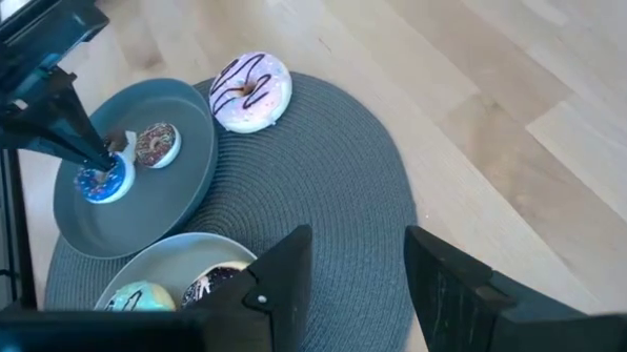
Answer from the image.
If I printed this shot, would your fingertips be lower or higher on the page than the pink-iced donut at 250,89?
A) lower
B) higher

A) lower

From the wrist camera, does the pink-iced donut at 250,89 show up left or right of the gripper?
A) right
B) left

B) left

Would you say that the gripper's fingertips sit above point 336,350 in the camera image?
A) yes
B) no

A) yes

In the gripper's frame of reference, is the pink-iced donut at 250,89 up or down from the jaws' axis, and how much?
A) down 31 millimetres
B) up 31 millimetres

B) up 31 millimetres

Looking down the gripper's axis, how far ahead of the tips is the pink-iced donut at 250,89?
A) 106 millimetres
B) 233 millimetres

B) 233 millimetres

